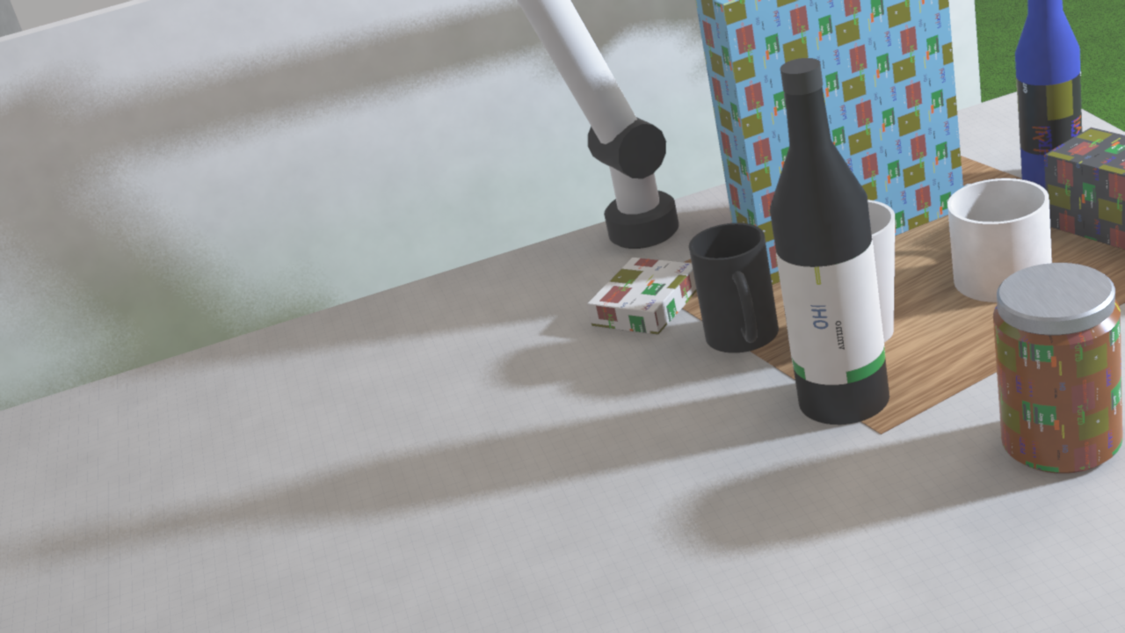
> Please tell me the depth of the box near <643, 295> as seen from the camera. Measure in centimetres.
141 cm.
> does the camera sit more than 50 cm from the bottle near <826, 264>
Yep.
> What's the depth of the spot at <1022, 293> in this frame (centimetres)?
107 cm.
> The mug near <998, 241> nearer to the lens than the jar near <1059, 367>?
Nope.
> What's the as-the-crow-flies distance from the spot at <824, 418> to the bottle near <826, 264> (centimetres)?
15 cm.
